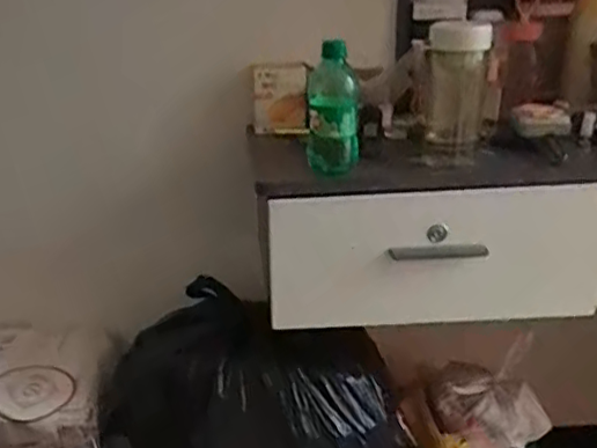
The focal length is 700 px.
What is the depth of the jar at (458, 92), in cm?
91.5
